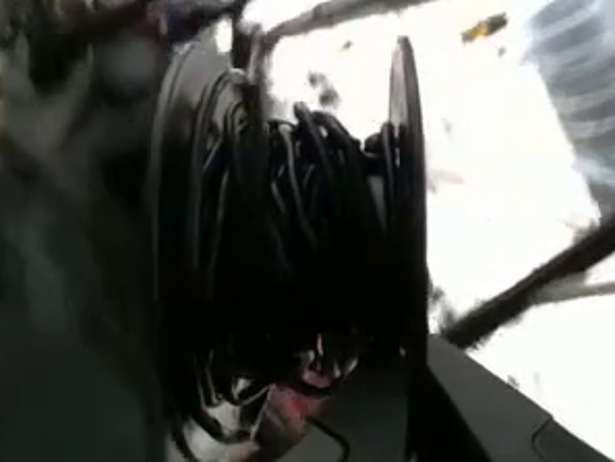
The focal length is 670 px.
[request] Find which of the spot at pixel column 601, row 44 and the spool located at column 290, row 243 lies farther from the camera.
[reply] The spot at pixel column 601, row 44
